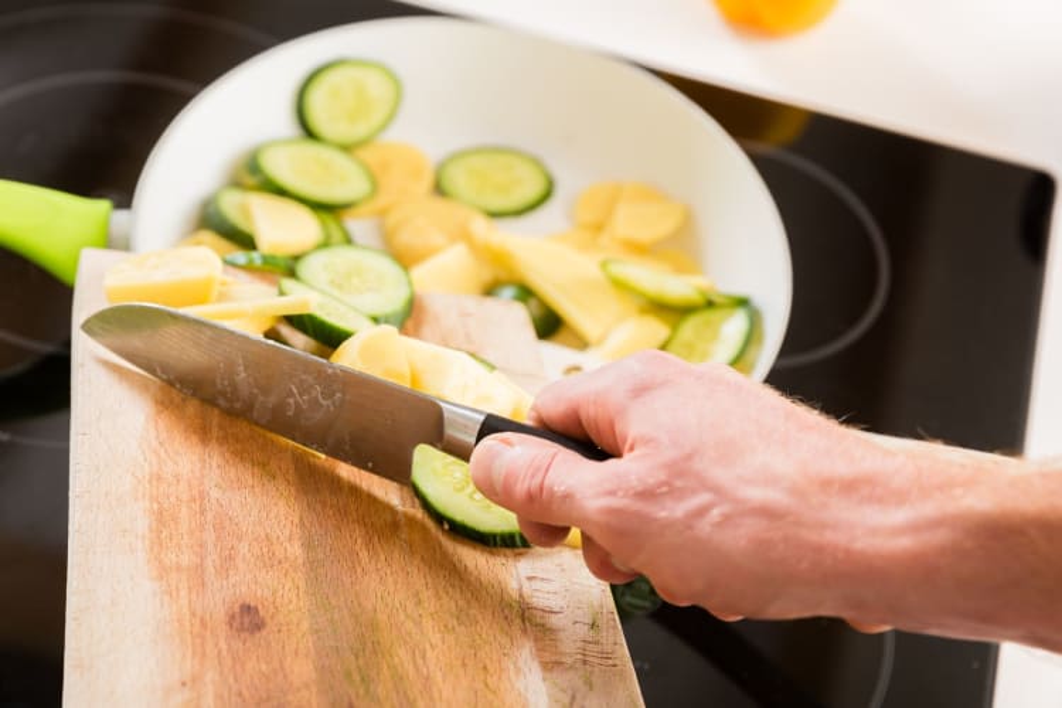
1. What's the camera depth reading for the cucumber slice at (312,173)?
about 0.819 m
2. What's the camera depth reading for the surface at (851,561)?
about 0.544 m
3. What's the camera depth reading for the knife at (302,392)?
about 0.646 m
